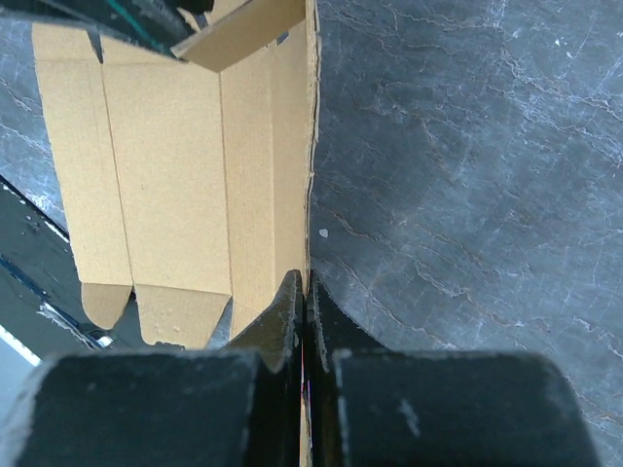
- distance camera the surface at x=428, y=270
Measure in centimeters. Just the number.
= 27.8
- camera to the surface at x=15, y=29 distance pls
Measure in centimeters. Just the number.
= 29.1
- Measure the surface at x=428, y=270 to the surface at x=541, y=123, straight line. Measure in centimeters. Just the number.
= 12.3
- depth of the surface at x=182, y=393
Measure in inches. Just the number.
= 1.3
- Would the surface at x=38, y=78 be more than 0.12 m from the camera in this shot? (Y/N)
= Y.
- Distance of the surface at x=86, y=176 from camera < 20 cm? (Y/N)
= N.
